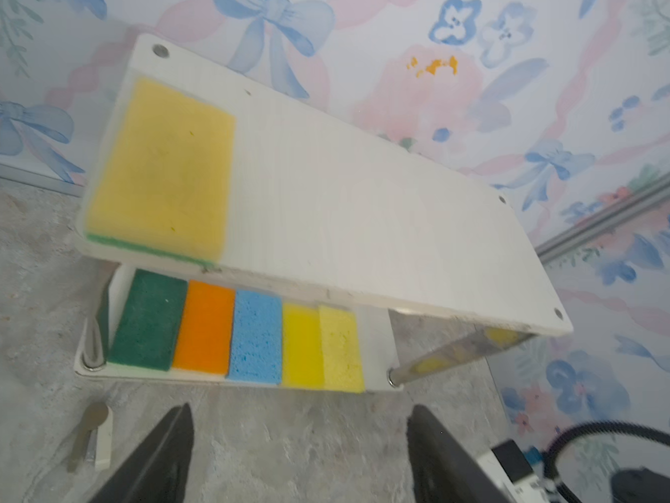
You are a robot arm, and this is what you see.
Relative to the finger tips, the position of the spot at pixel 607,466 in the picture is lower.
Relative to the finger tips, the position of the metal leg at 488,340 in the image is higher.
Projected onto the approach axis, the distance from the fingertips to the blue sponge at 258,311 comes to 34.4 cm.
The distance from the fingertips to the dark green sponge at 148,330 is 38.0 cm.
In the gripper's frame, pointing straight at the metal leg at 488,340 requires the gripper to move down.
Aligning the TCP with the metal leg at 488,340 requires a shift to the right.
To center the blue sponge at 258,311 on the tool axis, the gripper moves 5.6 cm to the left and 24.3 cm down.
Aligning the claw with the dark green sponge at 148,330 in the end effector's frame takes 18.3 cm to the left and 20.3 cm down.
